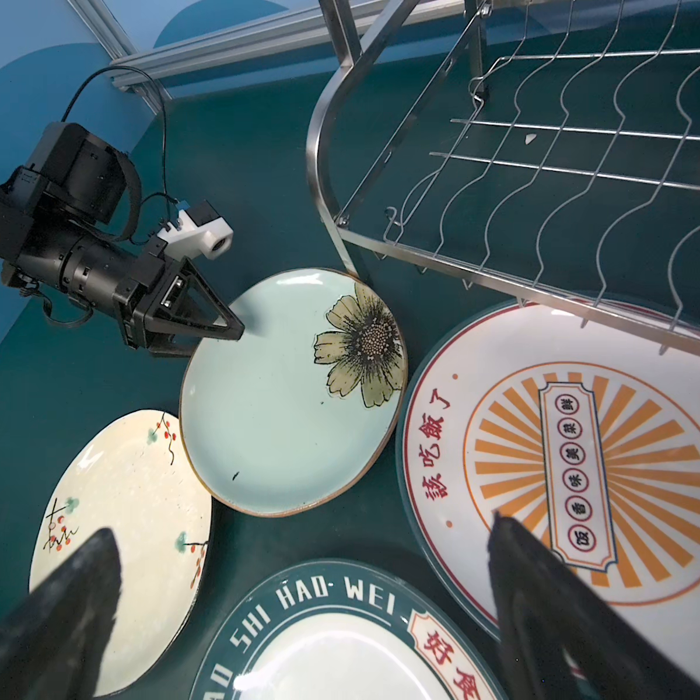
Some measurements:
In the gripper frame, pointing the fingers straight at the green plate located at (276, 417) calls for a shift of 1 cm left and 13 cm down.
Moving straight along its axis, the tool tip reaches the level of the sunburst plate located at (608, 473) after 10 cm.
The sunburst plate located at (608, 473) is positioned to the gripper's right.
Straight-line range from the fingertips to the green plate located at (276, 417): 24 cm.
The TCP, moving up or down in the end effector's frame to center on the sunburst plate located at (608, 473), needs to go 9 cm down.
